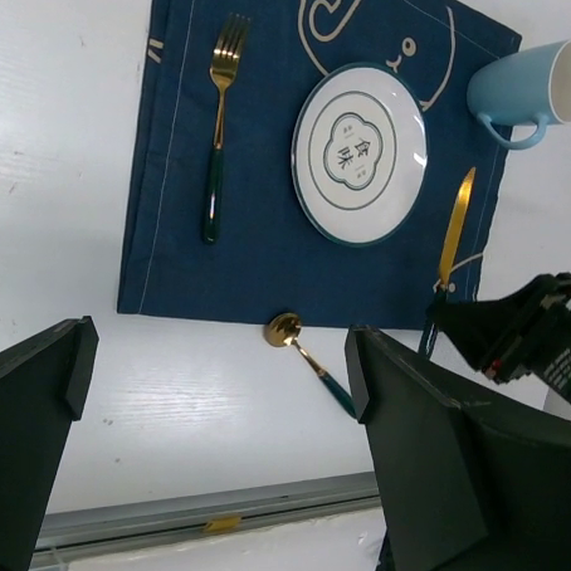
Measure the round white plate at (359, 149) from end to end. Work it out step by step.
Actual span ≈ 17.8 cm
Edge pixels: (359, 64), (359, 244)
Span in pixels = 244 - 64 = 180 px
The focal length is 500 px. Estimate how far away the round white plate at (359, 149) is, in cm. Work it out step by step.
Distance = focal length × actual span / span in pixels = 500 × 17.8 / 180 = 49.4 cm
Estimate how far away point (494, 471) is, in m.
0.069
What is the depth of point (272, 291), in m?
0.488
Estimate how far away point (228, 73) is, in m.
0.423
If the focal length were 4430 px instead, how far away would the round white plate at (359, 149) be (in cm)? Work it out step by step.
Distance = focal length × actual span / span in pixels = 4430 × 17.8 / 180 = 438.1 cm
